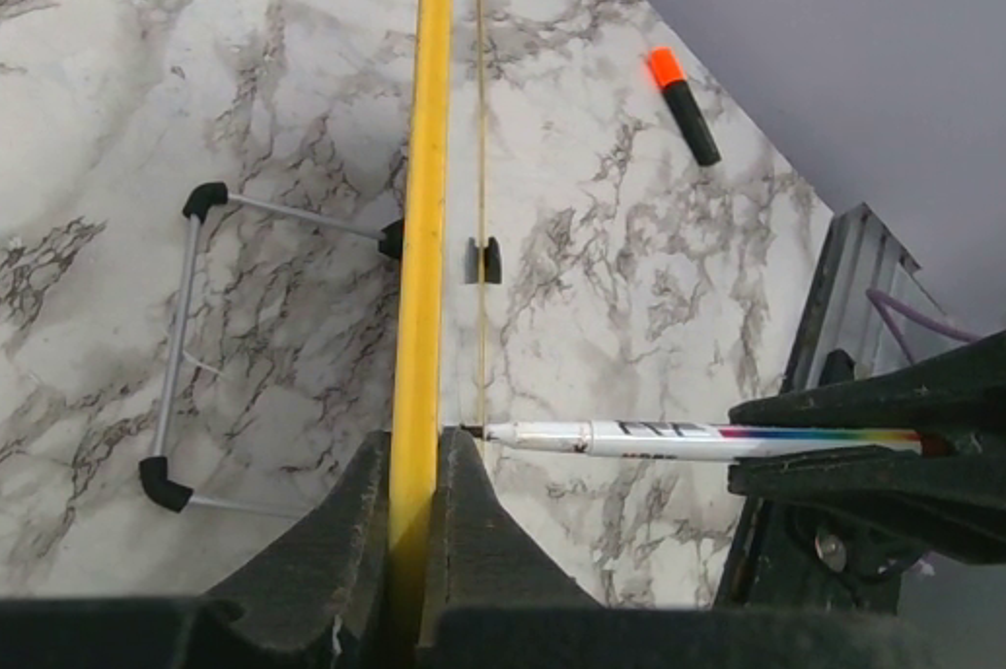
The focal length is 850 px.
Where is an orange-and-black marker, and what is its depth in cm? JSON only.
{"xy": [662, 61], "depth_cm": 70.2}
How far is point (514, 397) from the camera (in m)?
0.47
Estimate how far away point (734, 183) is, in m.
0.71
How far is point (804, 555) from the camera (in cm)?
54.5
